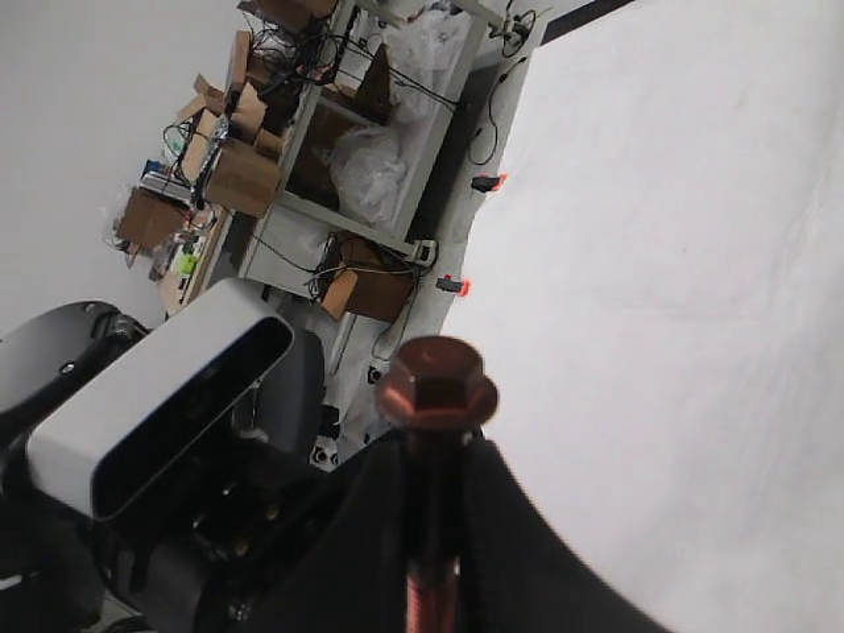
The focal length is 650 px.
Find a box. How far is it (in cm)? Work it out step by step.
Pixel: (150, 218)
Opposite edges: (141, 247), (161, 198)
Size in pixels = sqrt((161 - 141)^2 + (247 - 198)^2) = 53 px
Physical size ≈ 28.1 cm
Depth = focal length * physical size / size in pixels = 650 * 28.1 / 53 = 344.6 cm
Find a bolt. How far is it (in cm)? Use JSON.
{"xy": [435, 392], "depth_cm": 9.8}
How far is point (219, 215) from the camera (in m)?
2.65
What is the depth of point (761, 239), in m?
0.40
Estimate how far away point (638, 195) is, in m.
0.51
